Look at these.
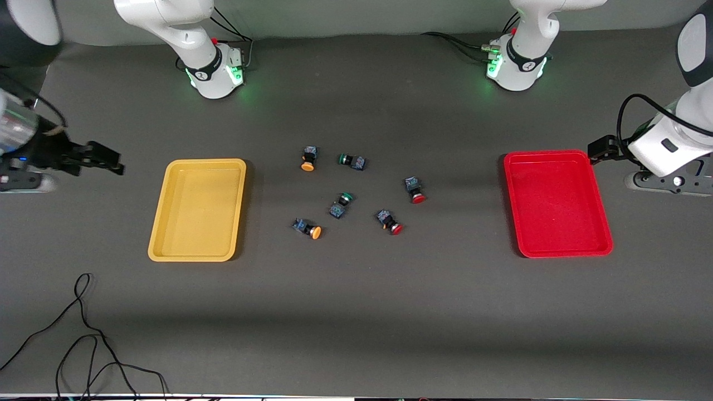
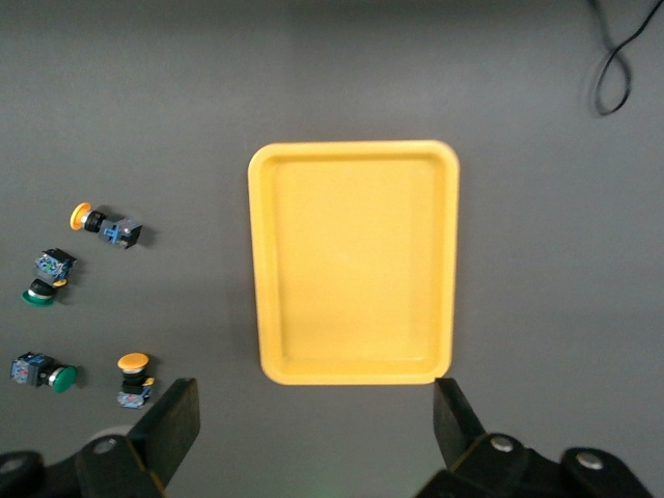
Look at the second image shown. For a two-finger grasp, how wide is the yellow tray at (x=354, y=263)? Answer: 268 millimetres
